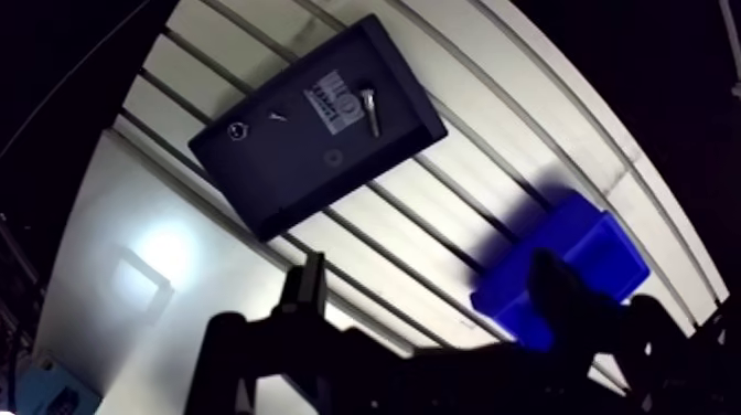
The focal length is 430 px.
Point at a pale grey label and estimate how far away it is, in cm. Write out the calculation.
Position in the image: (337, 107)
Endpoints: (320, 80), (350, 125)
Apparent size = √((350 - 320)² + (125 - 80)²) = 54 px
True size ≈ 5.0 cm
Distance from the camera = focal length · true size / apparent size = 430 · 5.0 / 54 = 39.8 cm
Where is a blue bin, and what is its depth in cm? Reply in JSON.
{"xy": [580, 232], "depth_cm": 35.2}
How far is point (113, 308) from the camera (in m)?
0.480
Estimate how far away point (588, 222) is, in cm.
35.1
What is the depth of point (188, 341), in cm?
49.1
